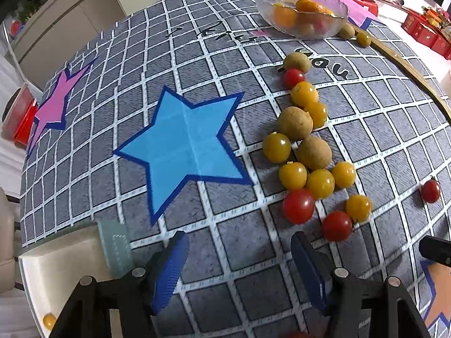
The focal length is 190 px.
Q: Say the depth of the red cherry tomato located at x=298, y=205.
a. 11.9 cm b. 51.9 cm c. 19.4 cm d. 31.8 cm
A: a. 11.9 cm
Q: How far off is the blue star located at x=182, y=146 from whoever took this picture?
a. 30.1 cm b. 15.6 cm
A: b. 15.6 cm
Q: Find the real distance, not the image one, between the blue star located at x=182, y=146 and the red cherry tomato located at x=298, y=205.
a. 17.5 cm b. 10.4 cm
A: b. 10.4 cm
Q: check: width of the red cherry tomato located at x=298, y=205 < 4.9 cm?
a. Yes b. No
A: a. Yes
